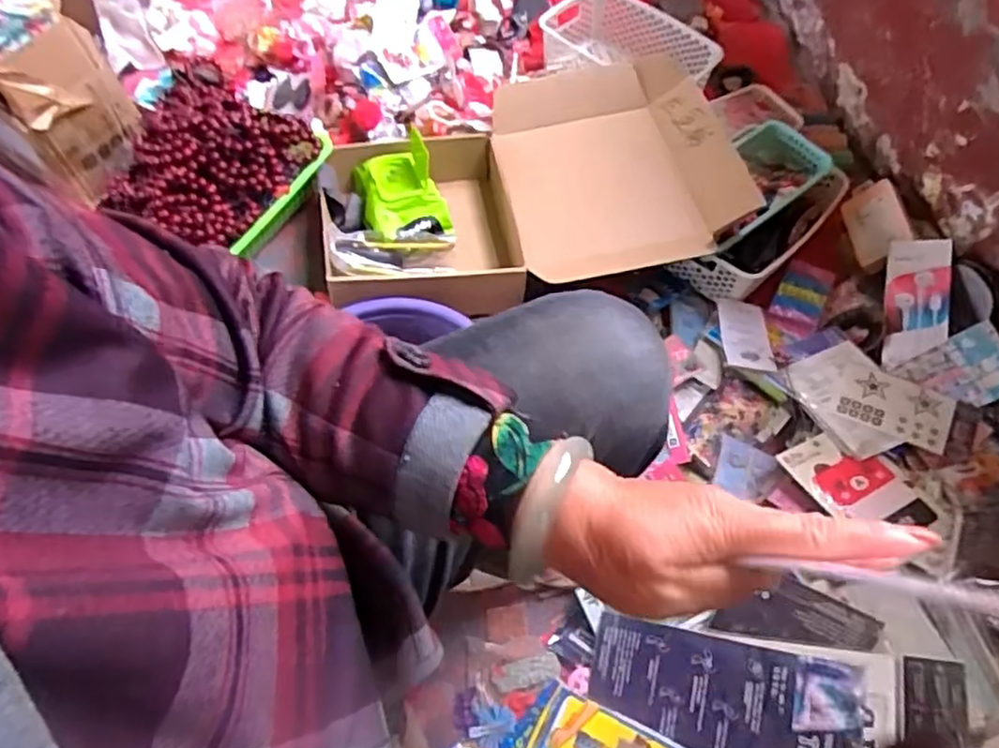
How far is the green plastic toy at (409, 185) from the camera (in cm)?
102.2
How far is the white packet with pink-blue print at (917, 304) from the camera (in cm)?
93.3
